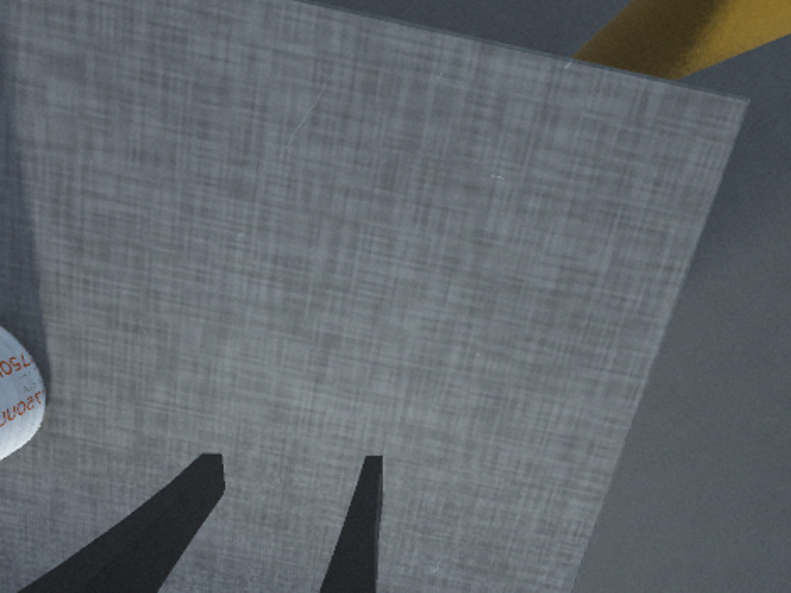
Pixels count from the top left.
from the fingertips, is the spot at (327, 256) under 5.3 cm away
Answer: No.
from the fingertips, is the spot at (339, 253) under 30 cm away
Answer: Yes.
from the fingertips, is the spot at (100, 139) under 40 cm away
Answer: Yes.
